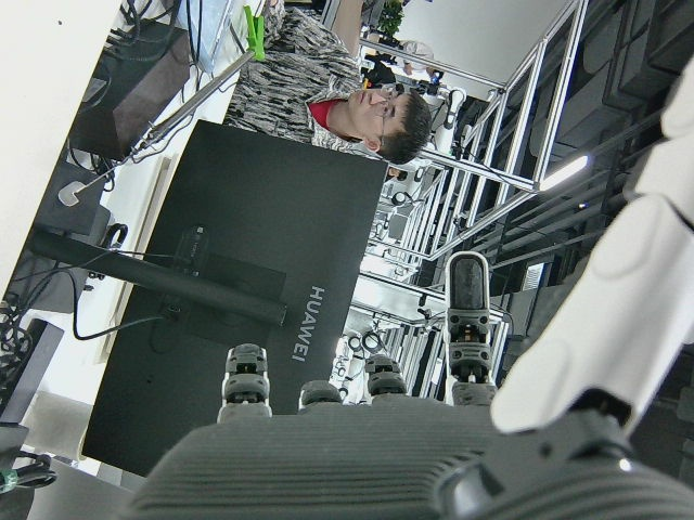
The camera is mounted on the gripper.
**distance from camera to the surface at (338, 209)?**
The camera is 29.0 inches from the surface at (338, 209).

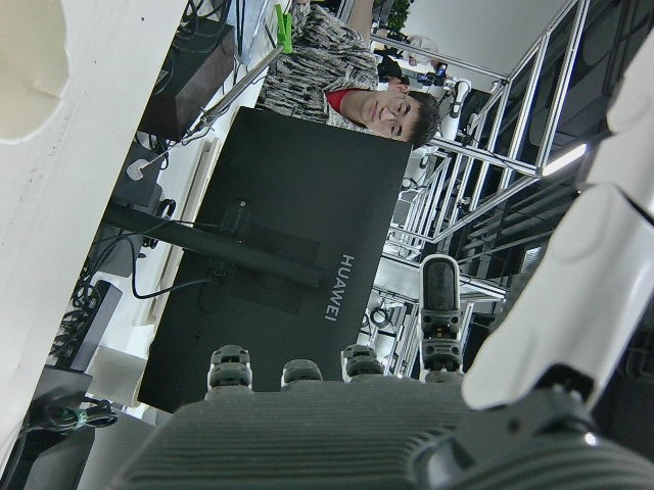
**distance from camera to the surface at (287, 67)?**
The camera is 60.8 inches from the surface at (287, 67).

